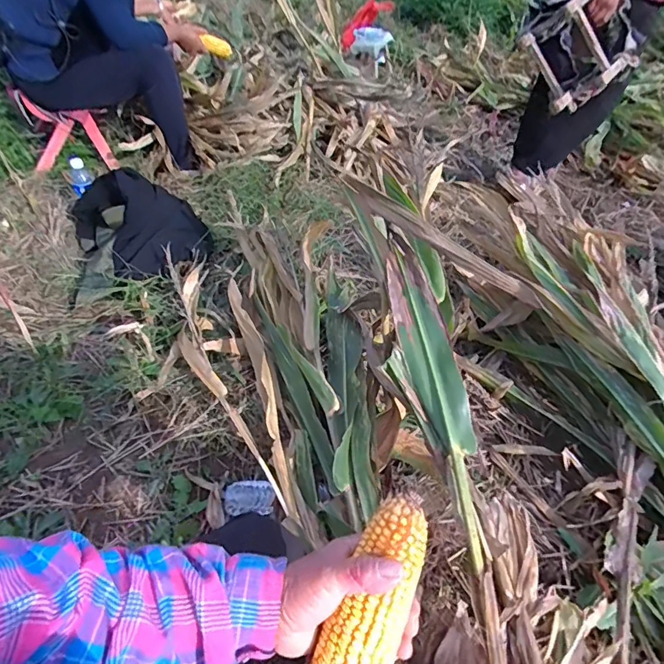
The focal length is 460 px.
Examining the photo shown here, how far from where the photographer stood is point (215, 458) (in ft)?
3.20

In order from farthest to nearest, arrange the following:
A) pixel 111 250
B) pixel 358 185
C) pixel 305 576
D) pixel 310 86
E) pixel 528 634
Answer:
pixel 310 86 → pixel 111 250 → pixel 358 185 → pixel 528 634 → pixel 305 576

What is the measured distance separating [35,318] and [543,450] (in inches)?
50.92

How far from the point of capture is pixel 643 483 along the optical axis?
0.89 m

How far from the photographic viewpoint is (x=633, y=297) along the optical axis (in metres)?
1.12

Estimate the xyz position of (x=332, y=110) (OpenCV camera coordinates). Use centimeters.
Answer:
(0.4, -93.9, 193.5)

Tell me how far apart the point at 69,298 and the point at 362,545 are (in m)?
1.18

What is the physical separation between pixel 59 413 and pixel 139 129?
1.12 meters

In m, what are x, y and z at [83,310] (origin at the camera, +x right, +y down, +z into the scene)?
(-0.656, -0.058, 1.204)

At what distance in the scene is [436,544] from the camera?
865 millimetres

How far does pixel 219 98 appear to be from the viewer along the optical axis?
1.77 m

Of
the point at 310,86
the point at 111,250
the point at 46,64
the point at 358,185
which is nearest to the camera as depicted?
the point at 358,185

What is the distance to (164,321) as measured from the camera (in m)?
1.14

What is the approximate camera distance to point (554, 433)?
112.5 centimetres

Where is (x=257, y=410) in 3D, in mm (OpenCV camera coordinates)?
(-167, 175, 1021)

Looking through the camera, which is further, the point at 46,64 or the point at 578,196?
the point at 578,196

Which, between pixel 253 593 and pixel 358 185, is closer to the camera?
pixel 253 593

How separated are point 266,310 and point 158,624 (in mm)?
808

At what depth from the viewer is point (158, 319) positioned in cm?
113.3

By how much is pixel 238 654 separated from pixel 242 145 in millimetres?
1616

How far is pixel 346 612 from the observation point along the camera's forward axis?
1.055 feet

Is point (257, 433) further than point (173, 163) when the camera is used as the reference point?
No

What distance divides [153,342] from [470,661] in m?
0.91
